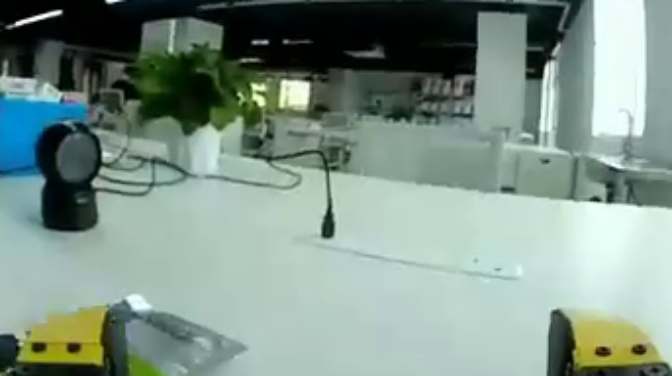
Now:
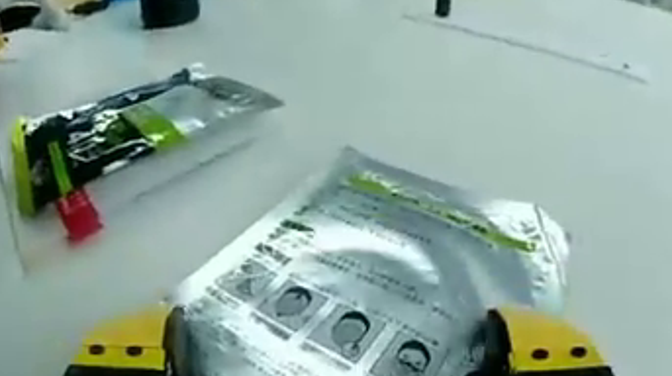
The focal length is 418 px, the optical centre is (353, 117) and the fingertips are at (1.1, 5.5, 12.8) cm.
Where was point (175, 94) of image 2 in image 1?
[138, 332]
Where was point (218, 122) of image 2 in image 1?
[196, 367]
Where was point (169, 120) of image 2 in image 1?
[153, 365]
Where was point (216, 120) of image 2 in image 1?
[194, 366]
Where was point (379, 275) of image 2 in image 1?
out of view
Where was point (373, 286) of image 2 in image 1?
out of view
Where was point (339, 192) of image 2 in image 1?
out of view
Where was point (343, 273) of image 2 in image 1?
out of view
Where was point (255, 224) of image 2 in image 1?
out of view
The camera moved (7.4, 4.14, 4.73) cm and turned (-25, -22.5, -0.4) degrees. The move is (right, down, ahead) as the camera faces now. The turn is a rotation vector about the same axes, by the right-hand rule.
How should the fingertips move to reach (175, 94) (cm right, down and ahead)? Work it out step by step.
Same point in image 1: (138, 332)
Lens distortion: too large to triangulate
Depth ~ 25.2 cm
Right of the camera ~ -11.6 cm
Down from the camera ~ -1.5 cm
From the fingertips = (right, down, depth) - fingertips = (-11.6, -1.5, 25.2) - (1.1, 5.5, 12.8) = (-12.7, -7.0, 12.4) cm
Is that point where the fingertips would close? no
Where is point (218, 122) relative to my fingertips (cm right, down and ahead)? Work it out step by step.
Same point in image 1: (196, 367)
Lens distortion: too large to triangulate
Depth ~ 21.7 cm
Right of the camera ~ -7.3 cm
Down from the camera ~ 0.2 cm
From the fingertips = (right, down, depth) - fingertips = (-7.3, 0.2, 21.7) - (1.1, 5.5, 12.8) = (-8.4, -5.3, 8.9) cm
Is that point where the fingertips would close? no
